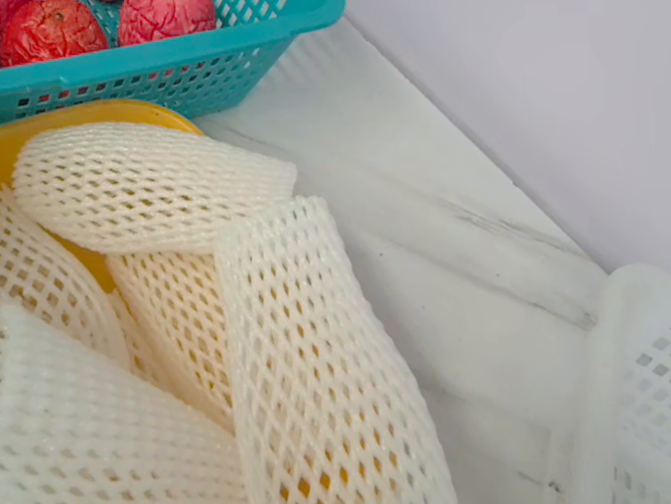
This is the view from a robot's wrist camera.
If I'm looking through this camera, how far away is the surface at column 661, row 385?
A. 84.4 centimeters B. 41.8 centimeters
B
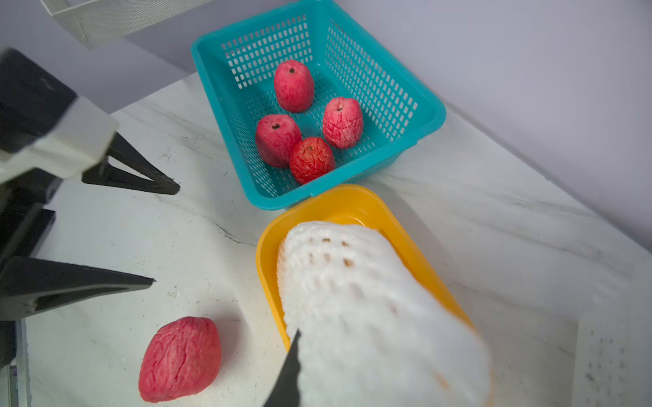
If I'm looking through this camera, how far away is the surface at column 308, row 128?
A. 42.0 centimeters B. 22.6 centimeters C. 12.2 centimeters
A
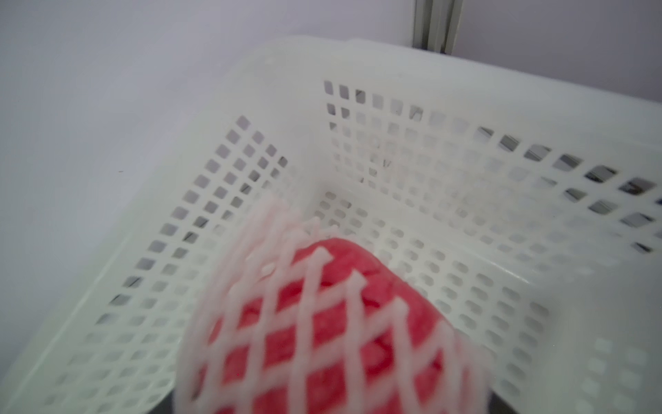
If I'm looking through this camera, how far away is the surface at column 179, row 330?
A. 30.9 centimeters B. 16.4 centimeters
B
